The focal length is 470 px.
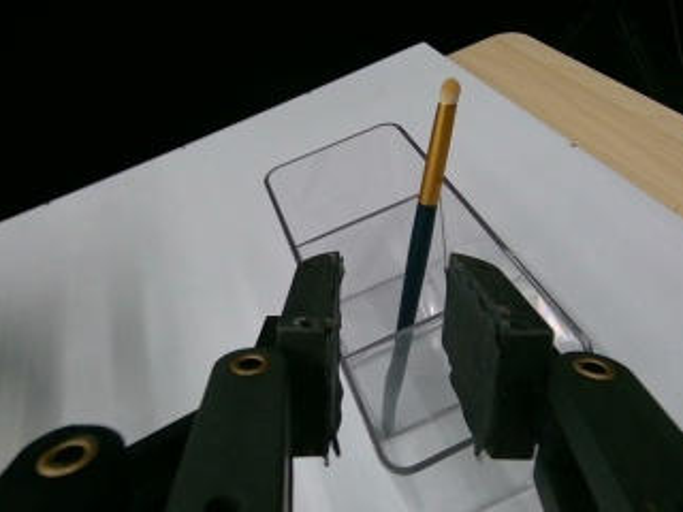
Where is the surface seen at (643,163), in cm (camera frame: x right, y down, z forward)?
(21.1, -6.5, 31.9)

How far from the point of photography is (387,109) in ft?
1.27

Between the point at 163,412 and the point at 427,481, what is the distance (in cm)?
14.5

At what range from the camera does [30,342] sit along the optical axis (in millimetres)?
308

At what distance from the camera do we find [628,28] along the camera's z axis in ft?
3.71

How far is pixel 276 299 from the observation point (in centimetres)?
28.4

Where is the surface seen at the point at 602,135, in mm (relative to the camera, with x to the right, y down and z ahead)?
(197, -91, 345)

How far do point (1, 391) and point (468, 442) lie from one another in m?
0.30

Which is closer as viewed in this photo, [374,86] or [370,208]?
[370,208]

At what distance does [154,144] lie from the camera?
89.6cm

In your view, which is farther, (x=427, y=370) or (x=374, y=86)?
(x=374, y=86)

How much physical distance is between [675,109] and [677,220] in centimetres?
119.8

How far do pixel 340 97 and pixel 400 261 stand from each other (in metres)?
0.26

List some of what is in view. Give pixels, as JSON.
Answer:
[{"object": "clear plastic organiser", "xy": [323, 182]}]

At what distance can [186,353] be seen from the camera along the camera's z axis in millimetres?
274

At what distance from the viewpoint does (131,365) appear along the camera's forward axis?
27.7 cm

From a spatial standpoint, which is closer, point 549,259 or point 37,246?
point 549,259

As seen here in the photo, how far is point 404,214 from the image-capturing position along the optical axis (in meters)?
0.18
